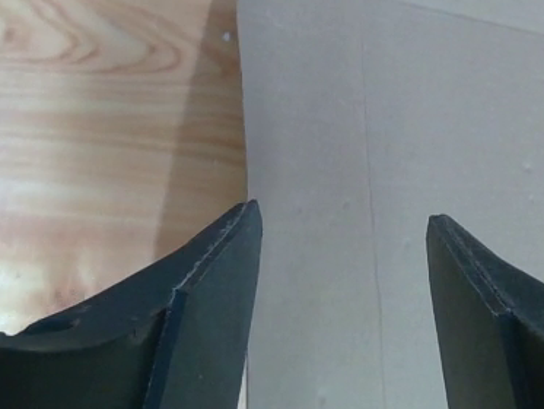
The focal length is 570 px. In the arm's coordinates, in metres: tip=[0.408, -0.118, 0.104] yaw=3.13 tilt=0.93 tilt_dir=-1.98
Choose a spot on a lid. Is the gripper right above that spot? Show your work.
Lid: pixel (511, 158)
Where the gripper would land: (262, 192)
Offset right in the image ≈ 0.124 m
Offset up in the image ≈ 0.010 m
Image right, in the arm's axes = (cos(yaw), sin(yaw)) = (cos(3.13), sin(3.13)) = (-1.000, 0.012)
Image up, in the arm's axes = (-sin(yaw), cos(yaw)) = (-0.012, -1.000)
Move = offset right × image right + offset up × image up = 0.124 × (-1.000, 0.012) + 0.010 × (-0.012, -1.000) = (-0.124, -0.009) m
Target = tip + move = (0.408, -0.118) + (-0.124, -0.009) = (0.284, -0.127) m
Distance to move = √((-0.124)² + (-0.009)²) = 0.124 m
Lined up (within 0.02 m)? 0.124 ≥ 0.02, so no
